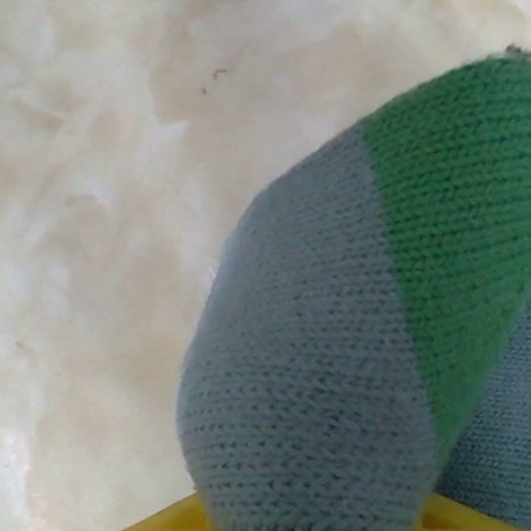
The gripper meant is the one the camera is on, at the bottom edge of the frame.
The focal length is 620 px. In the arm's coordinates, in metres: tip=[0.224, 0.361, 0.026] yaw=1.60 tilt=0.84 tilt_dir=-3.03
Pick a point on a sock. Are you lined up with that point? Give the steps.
Sock: pixel (378, 271)
Where the gripper would land if lowered straight down: (290, 527)
Offset right in the picture ≈ 0.013 m
Offset up in the picture ≈ 0.026 m
Picture right, in the arm's axes = (cos(yaw), sin(yaw)) = (cos(1.60), sin(1.60)) = (-0.029, 1.000)
Picture up, in the arm's axes = (-sin(yaw), cos(yaw)) = (-1.000, -0.029)
Move = offset right * picture right + offset up * picture up = 0.013 * (-0.029, 1.000) + 0.026 * (-1.000, -0.029) = (-0.026, 0.012) m
Goal = tip + move = (0.224, 0.361) + (-0.026, 0.012) = (0.198, 0.373) m
Distance to move = sqrt((-0.026)^2 + 0.012^2) = 0.029 m
Lined up (within 0.02 m)? 0.029 >= 0.02, so no
